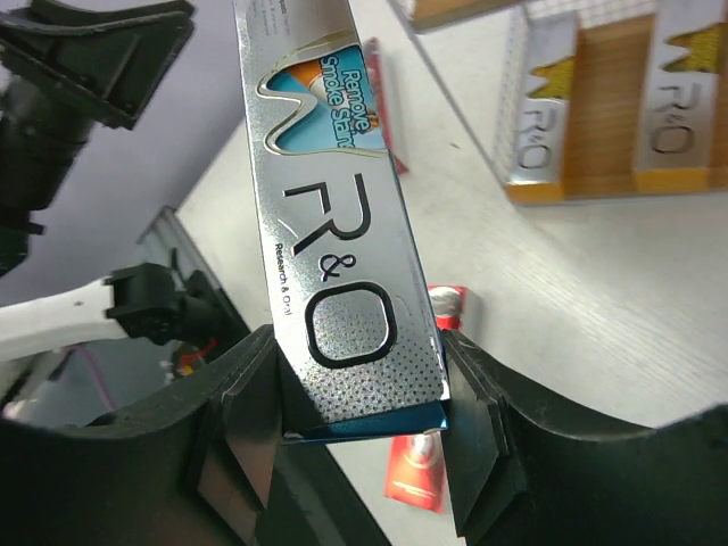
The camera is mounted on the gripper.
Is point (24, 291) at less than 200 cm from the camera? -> Yes.
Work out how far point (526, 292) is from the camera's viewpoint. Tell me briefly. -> Depth: 42 cm.
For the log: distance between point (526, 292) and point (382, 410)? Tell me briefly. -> Just about 33 cm.
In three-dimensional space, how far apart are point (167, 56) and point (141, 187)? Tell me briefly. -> Looks like 53 cm.
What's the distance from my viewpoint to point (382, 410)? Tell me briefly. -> 12 cm.
